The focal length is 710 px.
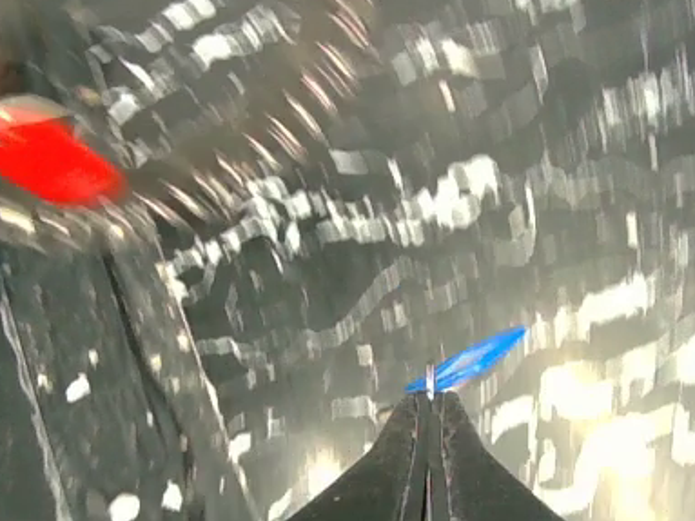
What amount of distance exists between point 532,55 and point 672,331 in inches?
7.20

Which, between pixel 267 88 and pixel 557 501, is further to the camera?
pixel 267 88

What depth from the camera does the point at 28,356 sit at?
1.463 feet

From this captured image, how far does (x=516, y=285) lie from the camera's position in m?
0.389

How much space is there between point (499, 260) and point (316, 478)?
0.157 metres

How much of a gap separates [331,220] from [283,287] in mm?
48

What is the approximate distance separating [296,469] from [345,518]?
1.054 ft

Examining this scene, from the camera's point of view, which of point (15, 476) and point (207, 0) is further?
point (207, 0)

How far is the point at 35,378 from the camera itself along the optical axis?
1.448 feet

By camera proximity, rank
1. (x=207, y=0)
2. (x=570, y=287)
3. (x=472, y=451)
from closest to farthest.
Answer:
(x=472, y=451) < (x=570, y=287) < (x=207, y=0)

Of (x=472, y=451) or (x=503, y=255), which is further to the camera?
(x=503, y=255)

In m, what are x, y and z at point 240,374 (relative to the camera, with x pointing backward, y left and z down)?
(-0.411, 0.060, 0.065)

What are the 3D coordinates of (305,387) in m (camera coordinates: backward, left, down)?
(-0.401, 0.023, 0.071)

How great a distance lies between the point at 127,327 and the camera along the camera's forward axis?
0.439 m

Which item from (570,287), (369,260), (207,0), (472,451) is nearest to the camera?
(472,451)

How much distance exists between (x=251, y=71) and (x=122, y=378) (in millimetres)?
202

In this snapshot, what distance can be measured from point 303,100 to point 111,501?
0.852 feet

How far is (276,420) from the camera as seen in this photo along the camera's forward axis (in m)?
0.399

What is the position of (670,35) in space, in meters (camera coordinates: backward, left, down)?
(-0.409, -0.190, -0.134)

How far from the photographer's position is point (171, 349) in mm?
428

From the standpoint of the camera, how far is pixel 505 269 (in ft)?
1.290

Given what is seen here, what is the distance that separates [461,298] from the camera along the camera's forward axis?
394 millimetres

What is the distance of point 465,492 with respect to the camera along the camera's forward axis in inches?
3.47
